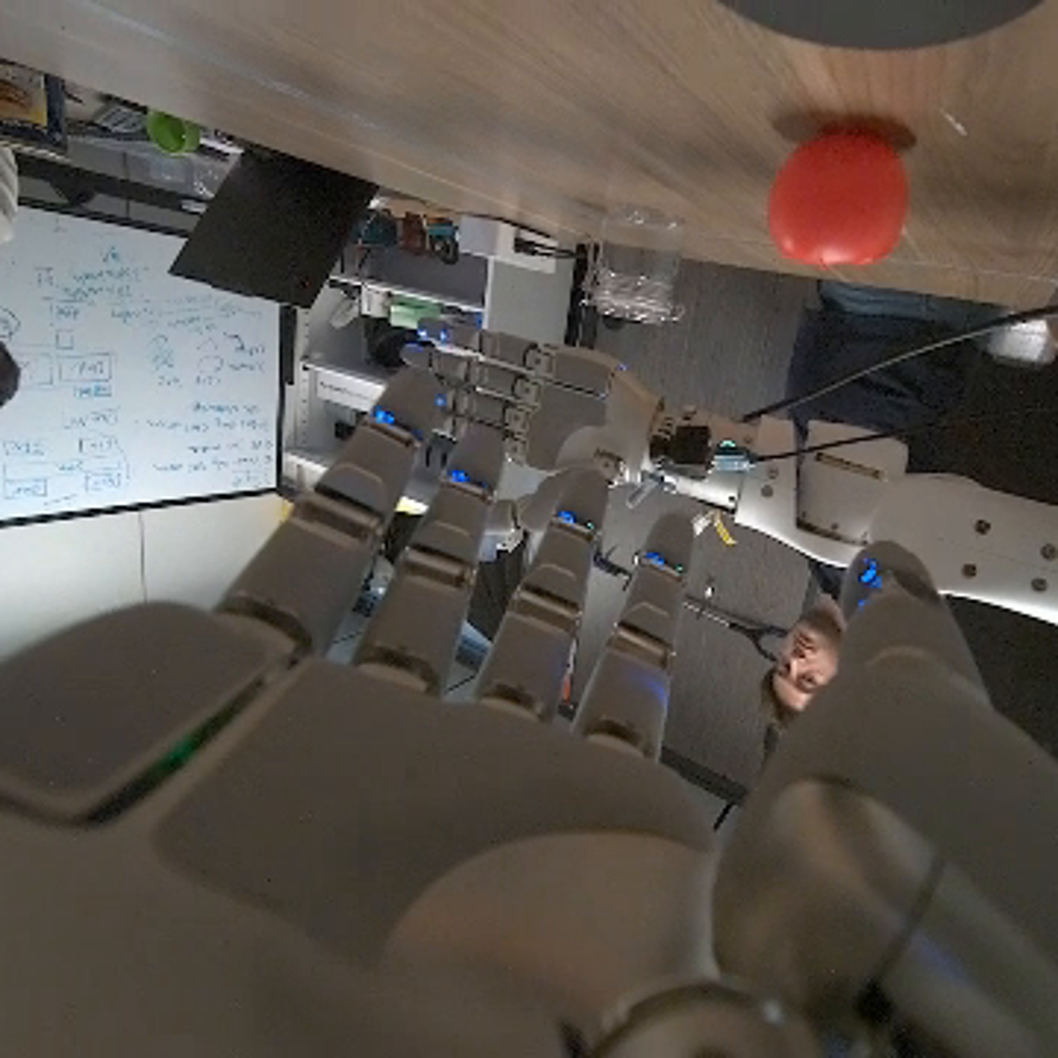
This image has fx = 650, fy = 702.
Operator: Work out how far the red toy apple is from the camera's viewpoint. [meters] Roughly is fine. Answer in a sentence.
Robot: Measured from the camera, the red toy apple is 0.28 metres away.
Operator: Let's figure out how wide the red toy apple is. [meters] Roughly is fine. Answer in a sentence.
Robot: A gripper closing on the red toy apple needs an opening of about 0.06 metres.
